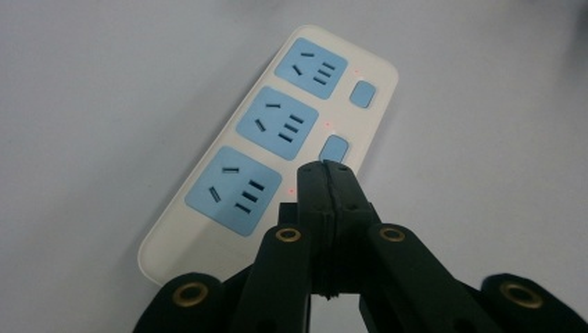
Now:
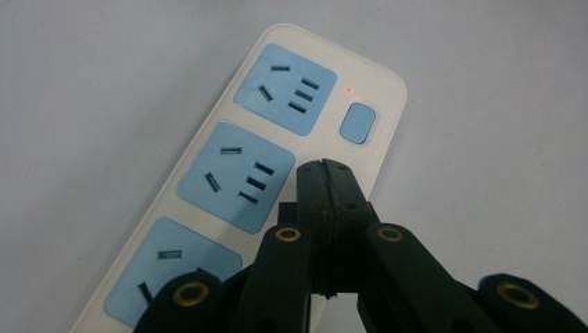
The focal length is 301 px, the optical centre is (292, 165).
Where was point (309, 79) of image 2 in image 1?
[328, 63]
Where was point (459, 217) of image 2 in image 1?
[437, 173]
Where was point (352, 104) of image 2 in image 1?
[359, 81]
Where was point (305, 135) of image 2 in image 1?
[326, 99]
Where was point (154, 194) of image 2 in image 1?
[207, 144]
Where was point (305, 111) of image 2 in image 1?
[325, 83]
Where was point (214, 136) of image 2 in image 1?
[261, 95]
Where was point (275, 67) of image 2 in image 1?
[303, 53]
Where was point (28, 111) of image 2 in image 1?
[112, 80]
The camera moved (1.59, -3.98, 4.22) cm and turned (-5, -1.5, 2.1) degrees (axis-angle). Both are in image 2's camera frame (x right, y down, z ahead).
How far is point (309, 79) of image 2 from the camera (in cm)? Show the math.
Same point in image 1: (328, 63)
Lens distortion: small
With the camera's turn undone = (328, 63) rotated by (5, 1.5, -2.1) degrees = (333, 31)
Parallax in y = 31 - 79 = -48 px
Pixels from centre = 31 - 165 = -134 px
Depth = (focal length · move down - pixels from centre · move ahead) / parallax = (301 · (-3.98) - (-134) · 4.22) / (-48) = (-1197.98 - (-565.48)) / (-48) = -632.5 / (-48) = 13.2 cm
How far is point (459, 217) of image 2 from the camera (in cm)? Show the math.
Same point in image 1: (437, 173)
Lens distortion: small
With the camera's turn undone = (437, 173) rotated by (5, 1.5, -2.1) degrees = (447, 141)
Parallax in y = 141 - 217 = -76 px
Pixels from centre = 141 - 165 = -24 px
Depth = (focal length · move down - pixels from centre · move ahead) / parallax = (301 · (-3.98) - (-24) · 4.22) / (-76) = (-1197.98 - (-101.28)) / (-76) = -1096.7 / (-76) = 14.4 cm
